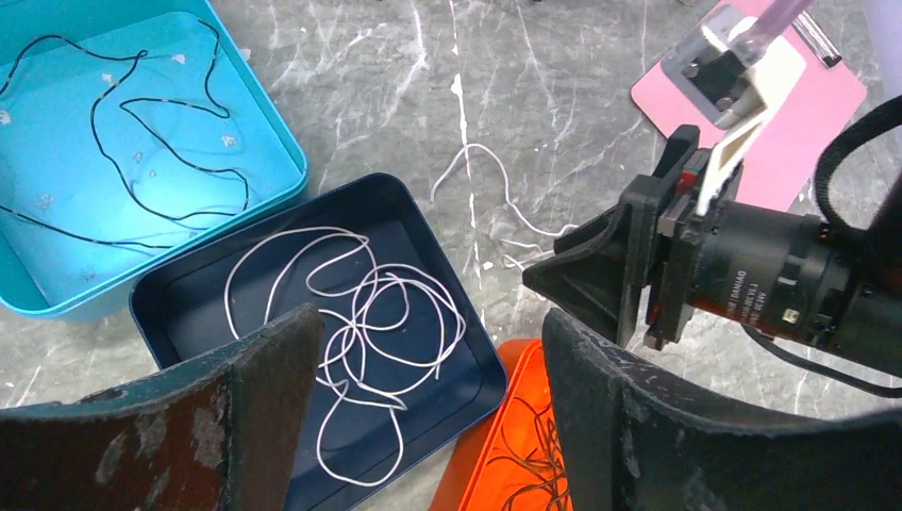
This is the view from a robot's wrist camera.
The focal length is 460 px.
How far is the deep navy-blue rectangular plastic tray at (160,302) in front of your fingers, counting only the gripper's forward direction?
8.6 centimetres along the approach axis.
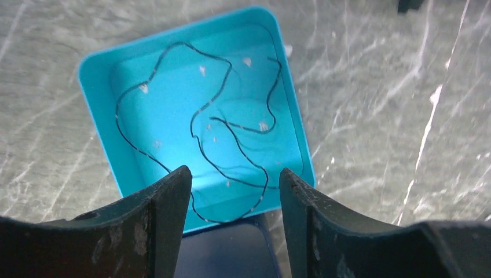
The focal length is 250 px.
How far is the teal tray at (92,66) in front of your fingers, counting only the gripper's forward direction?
11.7 centimetres along the approach axis.
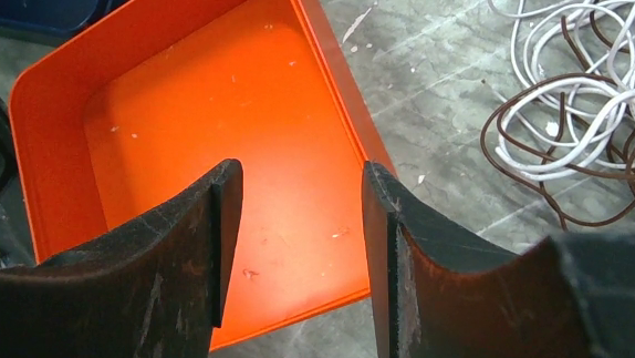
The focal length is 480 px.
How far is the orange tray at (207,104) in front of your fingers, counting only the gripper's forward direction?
11.4 centimetres along the approach axis.
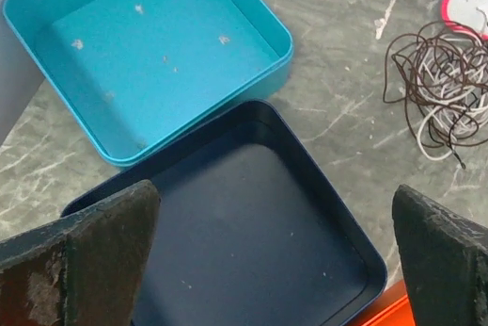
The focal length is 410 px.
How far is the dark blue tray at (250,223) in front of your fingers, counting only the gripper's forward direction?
8.6 centimetres along the approach axis.
